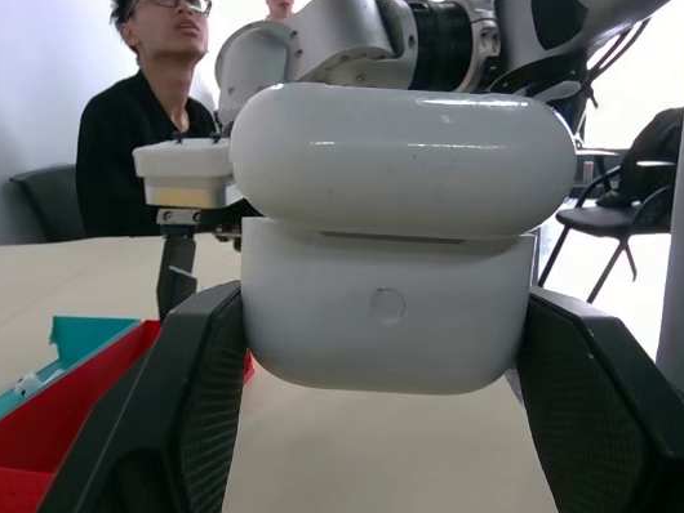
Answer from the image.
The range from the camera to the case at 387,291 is 8.5 centimetres.
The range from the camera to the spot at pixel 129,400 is 6.3 centimetres.
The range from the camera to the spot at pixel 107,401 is 6.4 centimetres.
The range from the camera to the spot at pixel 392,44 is 30.1 centimetres.
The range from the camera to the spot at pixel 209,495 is 6.9 centimetres.
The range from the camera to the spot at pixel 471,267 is 8.3 centimetres.
